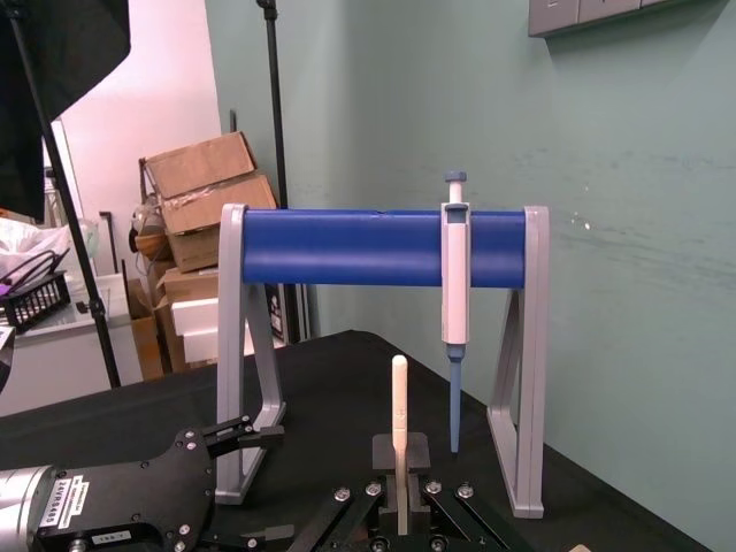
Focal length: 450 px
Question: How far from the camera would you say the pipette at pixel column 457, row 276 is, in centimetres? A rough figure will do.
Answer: 38

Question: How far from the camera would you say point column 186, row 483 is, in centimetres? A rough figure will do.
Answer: 30

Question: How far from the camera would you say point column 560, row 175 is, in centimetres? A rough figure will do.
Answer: 74

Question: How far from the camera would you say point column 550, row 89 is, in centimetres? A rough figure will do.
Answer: 73

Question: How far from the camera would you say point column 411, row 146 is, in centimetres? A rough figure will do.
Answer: 106

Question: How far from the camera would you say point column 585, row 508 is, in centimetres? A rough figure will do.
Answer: 43

